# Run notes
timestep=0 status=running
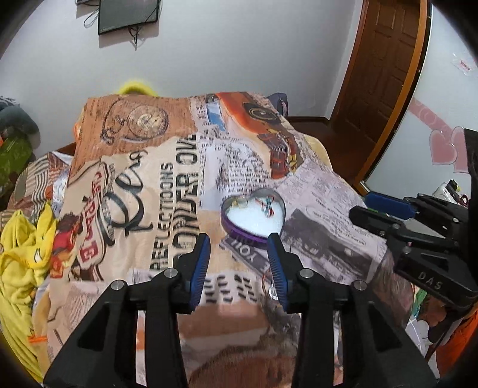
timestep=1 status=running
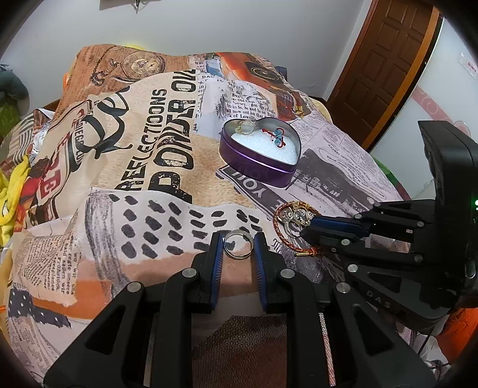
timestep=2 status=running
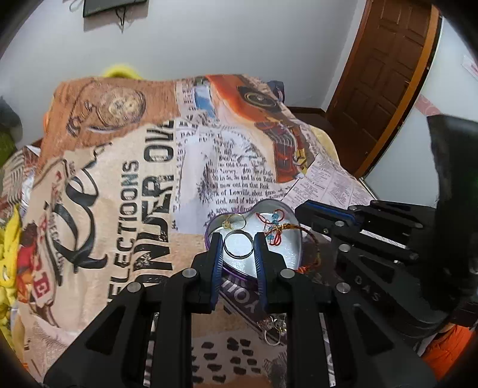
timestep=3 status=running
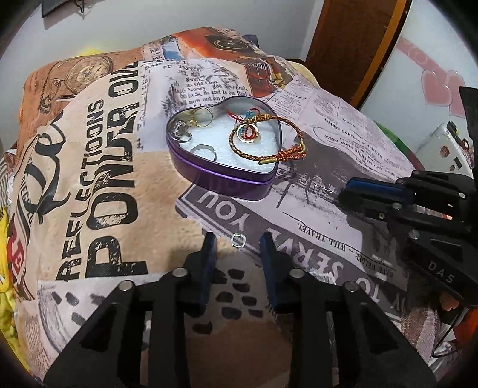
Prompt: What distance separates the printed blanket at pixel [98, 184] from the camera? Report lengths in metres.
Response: 0.108

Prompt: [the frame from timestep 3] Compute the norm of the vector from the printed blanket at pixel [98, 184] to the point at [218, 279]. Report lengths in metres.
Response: 0.110

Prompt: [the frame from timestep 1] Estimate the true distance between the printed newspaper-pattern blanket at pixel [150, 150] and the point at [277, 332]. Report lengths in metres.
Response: 0.204

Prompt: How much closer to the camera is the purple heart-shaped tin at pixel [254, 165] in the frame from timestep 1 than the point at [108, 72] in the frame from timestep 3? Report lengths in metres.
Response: 0.075

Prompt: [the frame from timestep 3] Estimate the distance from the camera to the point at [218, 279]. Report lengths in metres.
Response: 0.102

